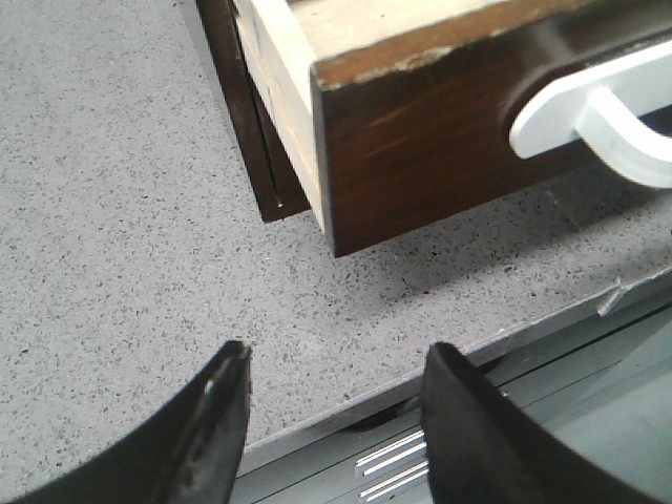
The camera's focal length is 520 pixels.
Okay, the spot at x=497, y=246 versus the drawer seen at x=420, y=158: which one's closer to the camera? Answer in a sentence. Looking at the spot at x=497, y=246 and the drawer seen at x=420, y=158, the camera sits closer to the drawer seen at x=420, y=158.
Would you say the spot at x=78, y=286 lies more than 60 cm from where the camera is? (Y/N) N.
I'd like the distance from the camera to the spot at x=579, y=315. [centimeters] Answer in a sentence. The camera sees the spot at x=579, y=315 at a depth of 30.2 cm.
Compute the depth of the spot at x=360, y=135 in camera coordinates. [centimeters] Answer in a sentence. Relative to the camera, the spot at x=360, y=135 sits at a depth of 12.5 cm.
